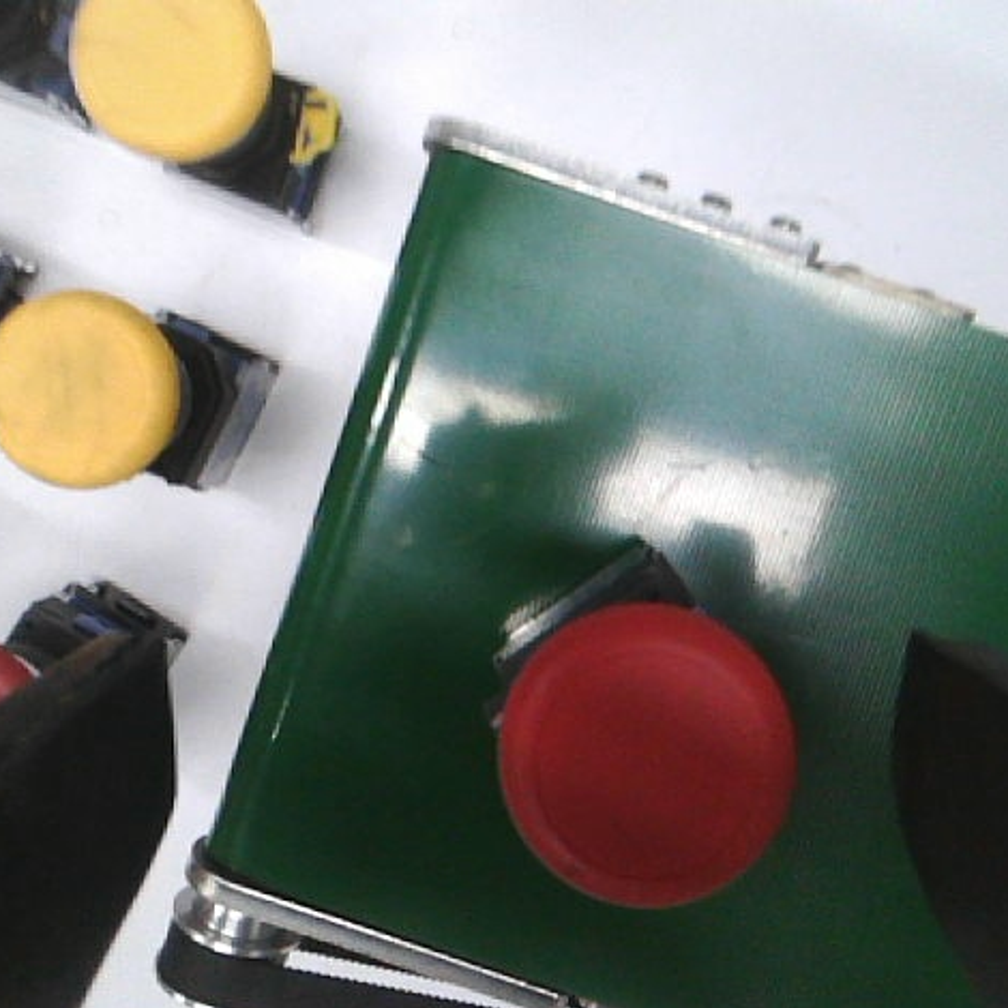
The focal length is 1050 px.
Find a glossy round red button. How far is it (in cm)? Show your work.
Position in the image: (648, 753)
Edge pixels: (540, 648), (754, 862)
Apparent size = sqrt((754 - 540)**2 + (862 - 648)**2) = 303 px
Physical size ~ 4.0 cm
Distance from the camera = focal length * physical size / apparent size = 1050 * 4.0 / 303 = 13.9 cm
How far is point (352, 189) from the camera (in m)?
0.278
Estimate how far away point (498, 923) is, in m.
0.209
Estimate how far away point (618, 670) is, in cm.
14.2
